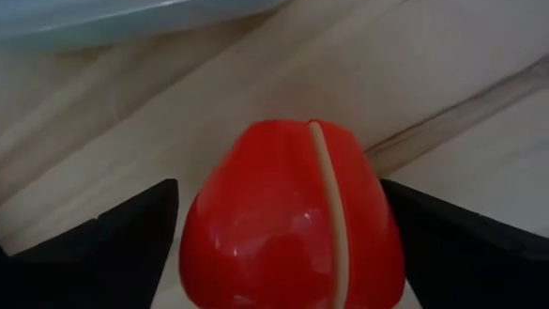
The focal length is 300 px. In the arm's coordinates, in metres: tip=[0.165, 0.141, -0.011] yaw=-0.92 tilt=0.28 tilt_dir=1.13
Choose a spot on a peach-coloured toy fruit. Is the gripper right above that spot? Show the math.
Peach-coloured toy fruit: at (291, 246)
Where the gripper would land: (278, 195)
Gap right in the image ≈ 0.005 m
Gap up in the image ≈ -0.001 m
Image right, in the arm's axes = (cos(yaw), sin(yaw)) = (cos(-0.92), sin(-0.92)) = (0.606, -0.796)
Image up, in the arm's axes = (-sin(yaw), cos(yaw)) = (0.796, 0.606)
Move = gap right × image right + gap up × image up = 0.005 × (0.606, -0.796) + (-0.001) × (0.796, 0.606) = (0.002, -0.005) m
New position = tip + move = (0.165, 0.141) + (0.002, -0.005) = (0.167, 0.136) m
Distance to move = √(0.002² + (-0.005)²) = 0.005 m
Lined up (within 0.02 m)? 0.005 < 0.02, so yes
